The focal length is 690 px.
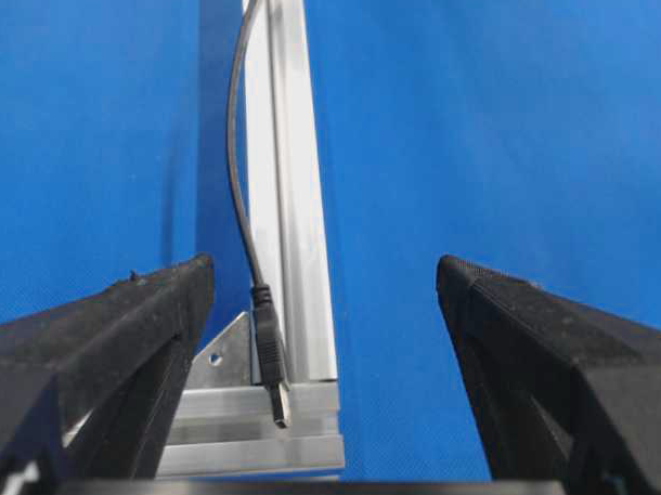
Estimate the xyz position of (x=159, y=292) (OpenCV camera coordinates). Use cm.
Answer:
(-2.9, 0.8, 11.6)

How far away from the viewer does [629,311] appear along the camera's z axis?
284 mm

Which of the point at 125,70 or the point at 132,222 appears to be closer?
the point at 132,222

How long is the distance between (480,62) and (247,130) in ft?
0.467

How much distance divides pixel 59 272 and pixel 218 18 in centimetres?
16.3

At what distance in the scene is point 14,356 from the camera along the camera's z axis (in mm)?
81

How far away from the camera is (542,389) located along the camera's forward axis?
9.6cm

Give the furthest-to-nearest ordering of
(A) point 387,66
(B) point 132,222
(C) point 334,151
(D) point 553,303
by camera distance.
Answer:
(A) point 387,66 → (C) point 334,151 → (B) point 132,222 → (D) point 553,303

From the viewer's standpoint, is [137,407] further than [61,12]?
No

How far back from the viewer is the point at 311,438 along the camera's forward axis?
21.8cm

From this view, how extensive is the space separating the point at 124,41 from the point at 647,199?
0.264 m

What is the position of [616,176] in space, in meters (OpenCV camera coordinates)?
(0.133, -0.033, 0.323)

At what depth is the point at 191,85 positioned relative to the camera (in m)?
0.327

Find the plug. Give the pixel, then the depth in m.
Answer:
[270, 354], 0.213 m

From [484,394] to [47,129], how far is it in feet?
0.804

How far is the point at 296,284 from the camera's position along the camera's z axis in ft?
0.806

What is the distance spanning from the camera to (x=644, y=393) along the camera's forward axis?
3.08 inches

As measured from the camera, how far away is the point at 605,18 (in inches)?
15.15
